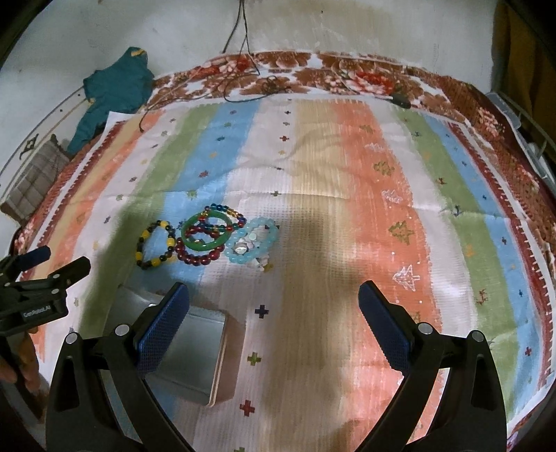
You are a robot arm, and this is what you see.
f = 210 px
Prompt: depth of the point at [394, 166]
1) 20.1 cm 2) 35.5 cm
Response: 2

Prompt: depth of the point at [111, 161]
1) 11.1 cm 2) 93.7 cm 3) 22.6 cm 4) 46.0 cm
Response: 4

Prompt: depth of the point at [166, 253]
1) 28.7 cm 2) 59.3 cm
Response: 1

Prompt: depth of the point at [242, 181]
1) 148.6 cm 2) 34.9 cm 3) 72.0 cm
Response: 2

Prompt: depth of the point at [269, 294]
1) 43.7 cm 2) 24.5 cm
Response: 2

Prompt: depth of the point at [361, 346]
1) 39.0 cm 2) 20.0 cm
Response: 2

